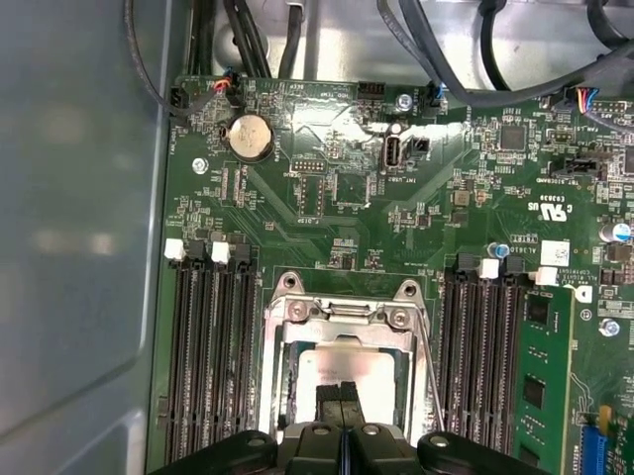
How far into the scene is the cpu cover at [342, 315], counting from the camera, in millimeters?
177
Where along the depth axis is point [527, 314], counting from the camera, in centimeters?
17.0
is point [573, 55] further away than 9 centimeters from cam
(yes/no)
Yes.
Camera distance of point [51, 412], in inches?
4.7
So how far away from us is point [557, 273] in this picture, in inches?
7.1
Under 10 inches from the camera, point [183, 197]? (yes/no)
Yes.
